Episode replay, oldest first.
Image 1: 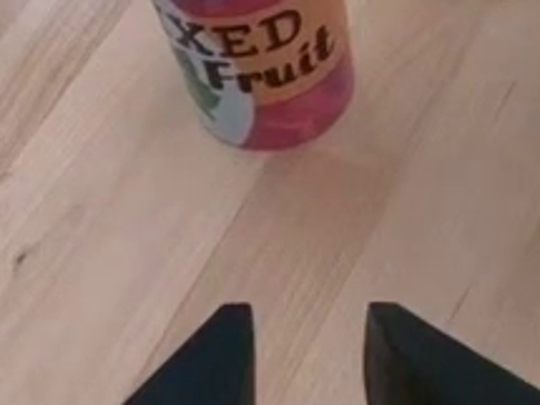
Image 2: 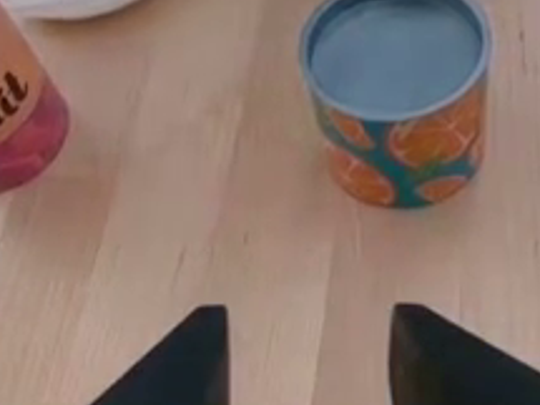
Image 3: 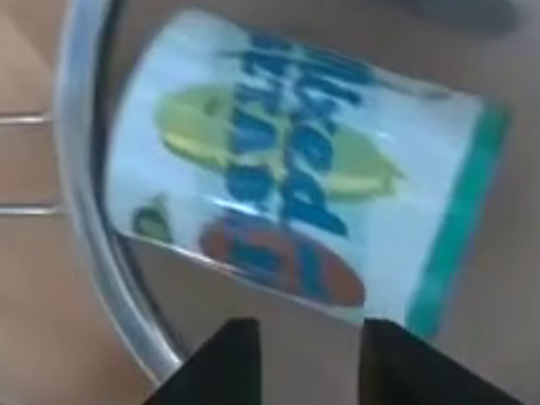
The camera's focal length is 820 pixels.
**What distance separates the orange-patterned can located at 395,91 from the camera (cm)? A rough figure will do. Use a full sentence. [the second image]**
The depth of the orange-patterned can located at 395,91 is 27 cm.

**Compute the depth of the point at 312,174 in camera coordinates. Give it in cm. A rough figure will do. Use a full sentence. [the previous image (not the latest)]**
The picture puts the point at 312,174 at a depth of 32 cm.

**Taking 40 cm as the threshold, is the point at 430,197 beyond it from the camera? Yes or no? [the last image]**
No

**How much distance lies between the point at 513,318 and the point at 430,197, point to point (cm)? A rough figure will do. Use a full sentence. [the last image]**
The estimated distance from the point at 430,197 to the point at 513,318 is 10 cm.

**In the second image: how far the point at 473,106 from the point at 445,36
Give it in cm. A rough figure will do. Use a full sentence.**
Between the point at 473,106 and the point at 445,36, the distance is 3 cm.

